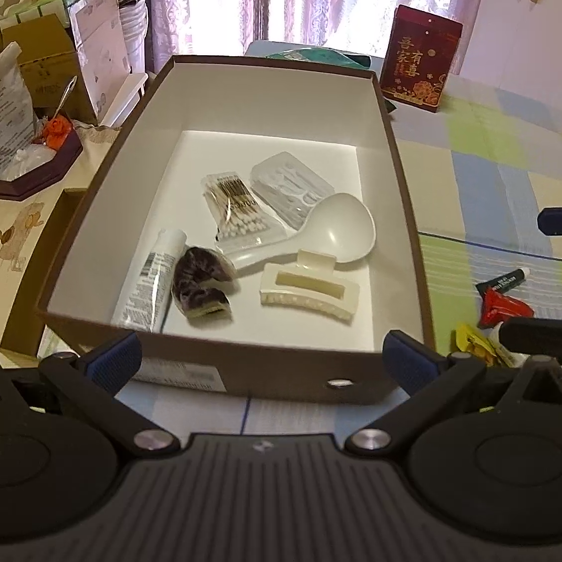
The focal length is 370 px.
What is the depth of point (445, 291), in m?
0.35
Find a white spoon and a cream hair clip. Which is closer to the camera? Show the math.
White spoon: at (331, 230), depth ≈ 36.6 cm
Cream hair clip: at (311, 292), depth ≈ 31.4 cm
Comparison: 31.4 < 36.6
Closer to the camera: cream hair clip
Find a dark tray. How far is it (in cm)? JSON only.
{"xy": [35, 180], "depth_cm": 79.4}
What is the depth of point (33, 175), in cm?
78.3
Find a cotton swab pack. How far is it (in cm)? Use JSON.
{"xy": [236, 212], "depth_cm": 37.0}
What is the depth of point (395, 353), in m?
0.11
